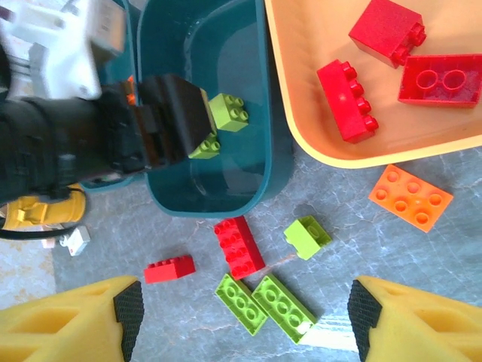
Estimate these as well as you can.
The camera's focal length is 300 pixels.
Is the orange brick at <410, 197> more or less of a hazard to an arm working on the right side of the view than to one on the left?
more
Would a sideways shift to the camera's right take the gripper away from or toward the orange brick at <410, 197>?
toward
